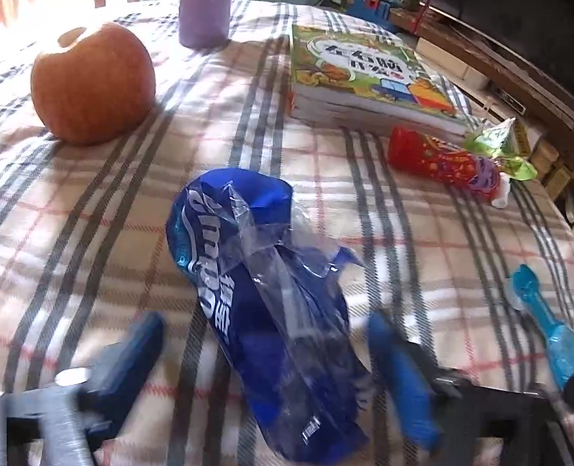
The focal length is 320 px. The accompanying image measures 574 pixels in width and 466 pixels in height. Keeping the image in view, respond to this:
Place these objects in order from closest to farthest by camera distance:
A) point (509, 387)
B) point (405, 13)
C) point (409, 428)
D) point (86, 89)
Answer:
point (409, 428)
point (509, 387)
point (86, 89)
point (405, 13)

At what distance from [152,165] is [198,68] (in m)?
0.143

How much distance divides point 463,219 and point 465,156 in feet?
0.157

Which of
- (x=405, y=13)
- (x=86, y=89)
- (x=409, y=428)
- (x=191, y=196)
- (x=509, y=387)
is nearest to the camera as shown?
(x=409, y=428)

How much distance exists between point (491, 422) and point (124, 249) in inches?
6.27

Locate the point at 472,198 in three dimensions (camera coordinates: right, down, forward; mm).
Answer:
(144, -26, 220)

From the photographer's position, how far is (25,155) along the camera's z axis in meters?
0.166

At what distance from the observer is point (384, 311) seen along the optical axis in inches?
5.67

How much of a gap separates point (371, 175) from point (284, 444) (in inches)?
6.76

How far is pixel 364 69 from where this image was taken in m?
0.273

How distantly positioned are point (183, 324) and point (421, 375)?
0.093m

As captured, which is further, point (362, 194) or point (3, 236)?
point (362, 194)

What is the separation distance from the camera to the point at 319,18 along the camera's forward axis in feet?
1.389

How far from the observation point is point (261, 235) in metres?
0.095

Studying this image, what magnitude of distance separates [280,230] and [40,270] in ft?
0.396

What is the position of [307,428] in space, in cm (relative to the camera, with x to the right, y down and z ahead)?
(0.7, 5.6, 8.0)

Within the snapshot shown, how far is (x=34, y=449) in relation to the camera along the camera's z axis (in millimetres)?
76

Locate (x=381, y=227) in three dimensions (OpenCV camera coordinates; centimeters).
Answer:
(5.4, -0.3, 17.9)

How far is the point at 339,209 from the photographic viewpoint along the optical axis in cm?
18.2

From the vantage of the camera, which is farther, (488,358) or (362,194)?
(362,194)

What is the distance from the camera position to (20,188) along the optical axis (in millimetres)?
149

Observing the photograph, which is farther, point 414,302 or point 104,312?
point 414,302

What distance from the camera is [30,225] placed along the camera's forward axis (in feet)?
0.446
